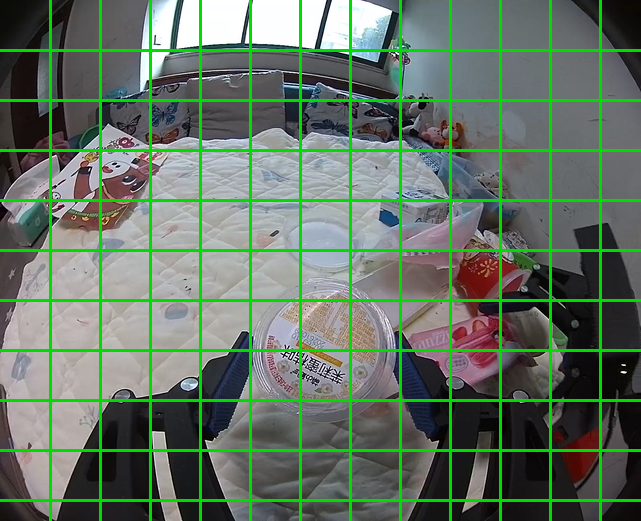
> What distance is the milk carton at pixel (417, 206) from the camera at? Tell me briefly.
About 28.6 centimetres.
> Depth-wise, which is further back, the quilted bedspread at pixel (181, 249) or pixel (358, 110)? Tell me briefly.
The more distant is pixel (358, 110).
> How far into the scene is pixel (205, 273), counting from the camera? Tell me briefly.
Pixel (205, 273) sits about 23.0 centimetres away.
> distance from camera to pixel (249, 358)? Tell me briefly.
About 10.8 centimetres.
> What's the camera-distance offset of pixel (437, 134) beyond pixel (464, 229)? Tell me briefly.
107.0 centimetres farther.
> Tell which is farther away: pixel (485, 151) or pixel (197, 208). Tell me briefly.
Pixel (485, 151) is deeper.
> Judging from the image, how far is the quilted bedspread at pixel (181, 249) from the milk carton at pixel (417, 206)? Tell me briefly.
I get 28.7 centimetres.
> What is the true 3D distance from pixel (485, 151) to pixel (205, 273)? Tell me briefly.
149.5 centimetres or so.
